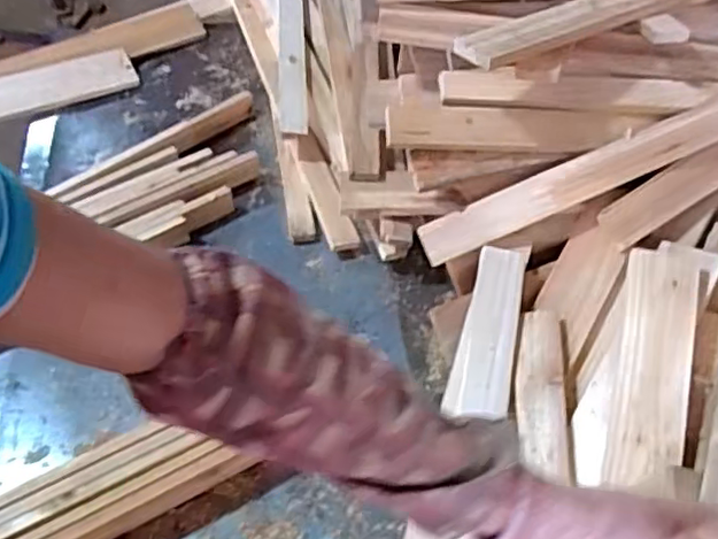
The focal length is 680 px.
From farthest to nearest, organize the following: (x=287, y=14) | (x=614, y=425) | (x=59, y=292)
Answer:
1. (x=287, y=14)
2. (x=614, y=425)
3. (x=59, y=292)

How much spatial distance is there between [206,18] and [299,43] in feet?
0.75

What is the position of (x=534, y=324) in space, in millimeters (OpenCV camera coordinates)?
(195, 62, 761)

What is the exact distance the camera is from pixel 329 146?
1.01 m

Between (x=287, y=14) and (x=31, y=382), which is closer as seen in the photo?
(x=31, y=382)

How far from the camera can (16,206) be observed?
11.04 inches

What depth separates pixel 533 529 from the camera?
1.338 feet

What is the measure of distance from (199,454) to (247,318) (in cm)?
35.6

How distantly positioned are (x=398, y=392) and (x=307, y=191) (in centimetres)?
61.5

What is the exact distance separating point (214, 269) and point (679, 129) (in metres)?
0.65

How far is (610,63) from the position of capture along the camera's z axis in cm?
86.9

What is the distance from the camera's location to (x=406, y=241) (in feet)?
2.84

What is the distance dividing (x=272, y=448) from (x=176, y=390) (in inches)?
2.81

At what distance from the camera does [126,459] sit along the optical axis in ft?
2.18

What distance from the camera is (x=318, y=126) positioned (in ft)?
3.43

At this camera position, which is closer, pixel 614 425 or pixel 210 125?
pixel 614 425

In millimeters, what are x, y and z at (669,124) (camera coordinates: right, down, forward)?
(361, -167, 820)

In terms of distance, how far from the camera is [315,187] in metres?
0.99

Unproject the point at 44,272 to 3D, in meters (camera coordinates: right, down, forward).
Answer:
(-0.140, 0.002, 0.303)

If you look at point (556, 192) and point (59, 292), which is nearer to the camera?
point (59, 292)

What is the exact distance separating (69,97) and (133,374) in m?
0.89

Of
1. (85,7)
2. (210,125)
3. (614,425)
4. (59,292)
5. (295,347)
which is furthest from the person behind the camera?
(85,7)

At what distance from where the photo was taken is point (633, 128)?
0.82 metres
